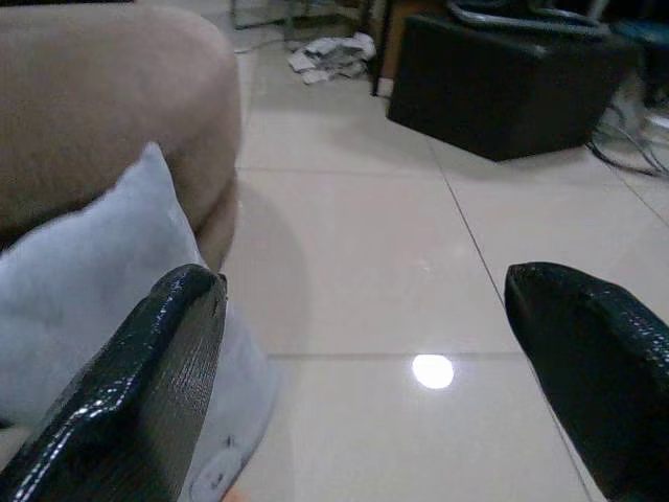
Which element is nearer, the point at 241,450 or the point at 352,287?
the point at 241,450

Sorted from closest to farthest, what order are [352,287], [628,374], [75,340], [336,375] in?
[628,374], [75,340], [336,375], [352,287]

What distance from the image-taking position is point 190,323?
0.08m

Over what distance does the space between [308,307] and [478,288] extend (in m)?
0.34

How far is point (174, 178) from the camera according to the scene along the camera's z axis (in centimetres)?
53.4

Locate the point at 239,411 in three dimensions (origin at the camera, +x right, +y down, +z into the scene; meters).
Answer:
(-0.123, 0.207, 0.536)

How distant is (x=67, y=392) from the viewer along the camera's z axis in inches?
2.39

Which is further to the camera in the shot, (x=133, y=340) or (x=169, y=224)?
(x=169, y=224)

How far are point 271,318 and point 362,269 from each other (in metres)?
0.21

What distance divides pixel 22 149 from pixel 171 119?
159 millimetres

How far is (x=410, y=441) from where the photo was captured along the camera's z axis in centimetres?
59.4

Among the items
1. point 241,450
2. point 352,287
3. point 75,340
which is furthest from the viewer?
point 352,287

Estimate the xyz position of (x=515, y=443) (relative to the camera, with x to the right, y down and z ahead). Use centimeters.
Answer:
(25.7, 28.1, 61.0)

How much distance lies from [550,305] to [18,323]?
0.36 m

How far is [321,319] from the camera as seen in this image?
2.414 feet

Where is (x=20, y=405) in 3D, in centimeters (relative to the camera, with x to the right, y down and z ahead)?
(-23.6, 11.7, 31.7)

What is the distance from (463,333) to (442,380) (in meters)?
0.11

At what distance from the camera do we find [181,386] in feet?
0.24

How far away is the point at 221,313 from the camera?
103 millimetres

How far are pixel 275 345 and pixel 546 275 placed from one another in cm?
63.1

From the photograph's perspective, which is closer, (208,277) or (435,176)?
(208,277)

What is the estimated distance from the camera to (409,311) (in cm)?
77.3

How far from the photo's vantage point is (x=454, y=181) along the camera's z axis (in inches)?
43.14
